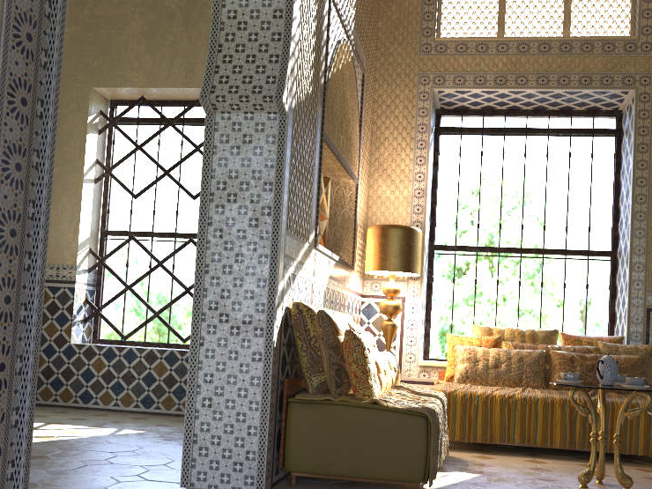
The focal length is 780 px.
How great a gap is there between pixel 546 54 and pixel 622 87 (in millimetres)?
1153

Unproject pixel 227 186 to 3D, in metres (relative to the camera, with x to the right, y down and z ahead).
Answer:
(-0.81, -0.48, 6.50)

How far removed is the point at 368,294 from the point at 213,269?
5035mm

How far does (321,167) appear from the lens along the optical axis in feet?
26.0

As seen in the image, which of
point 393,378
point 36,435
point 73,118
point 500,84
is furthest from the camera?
point 73,118

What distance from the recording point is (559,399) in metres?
9.29

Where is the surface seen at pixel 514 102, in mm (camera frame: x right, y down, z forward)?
(2827, -2124, 11793)

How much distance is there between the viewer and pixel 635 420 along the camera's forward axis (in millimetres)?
9059

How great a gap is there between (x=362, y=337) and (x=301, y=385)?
754 millimetres

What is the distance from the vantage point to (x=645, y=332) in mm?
10422

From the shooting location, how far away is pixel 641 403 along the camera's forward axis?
9.13 meters

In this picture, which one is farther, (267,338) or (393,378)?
(393,378)

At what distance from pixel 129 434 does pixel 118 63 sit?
237 inches

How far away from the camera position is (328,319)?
6773 millimetres

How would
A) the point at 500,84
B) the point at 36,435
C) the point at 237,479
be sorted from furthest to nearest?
the point at 500,84 → the point at 36,435 → the point at 237,479

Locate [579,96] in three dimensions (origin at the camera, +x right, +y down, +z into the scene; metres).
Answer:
(3.66, -2.13, 11.32)

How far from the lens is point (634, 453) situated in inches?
355

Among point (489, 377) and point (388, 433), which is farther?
point (489, 377)

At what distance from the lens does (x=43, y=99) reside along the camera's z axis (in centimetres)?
300

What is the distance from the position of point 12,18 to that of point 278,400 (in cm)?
441

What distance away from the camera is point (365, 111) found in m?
10.8

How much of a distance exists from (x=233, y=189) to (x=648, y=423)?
5832 mm

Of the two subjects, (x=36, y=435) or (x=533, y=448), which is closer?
(x=36, y=435)
